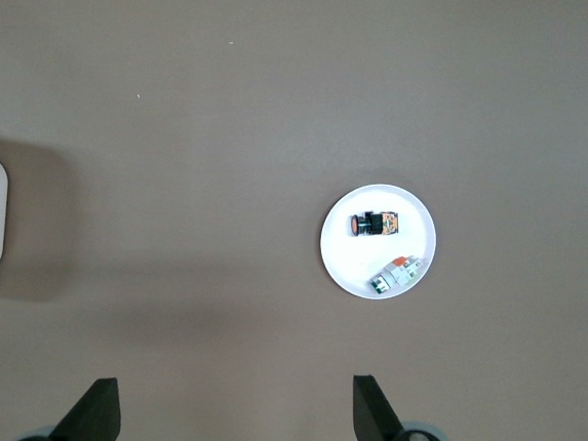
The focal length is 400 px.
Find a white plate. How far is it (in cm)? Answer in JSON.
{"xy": [354, 258], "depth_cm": 64.9}
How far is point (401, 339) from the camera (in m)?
0.67
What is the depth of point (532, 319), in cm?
66.7
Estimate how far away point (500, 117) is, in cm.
63.0
